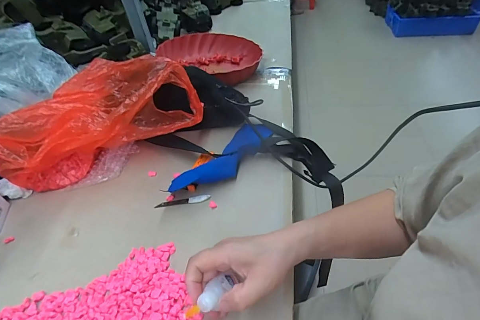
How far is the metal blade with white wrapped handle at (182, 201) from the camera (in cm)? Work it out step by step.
Endpoints: (154, 207), (210, 197)
Real span ≈ 8.6 cm
Span in the image = sqrt((210 - 154)^2 + (207 - 197)^2) = 57 px
Focal length ≈ 290 px
Depth = focal length * real span / span in the image = 290 * 8.6 / 57 = 43.8 cm
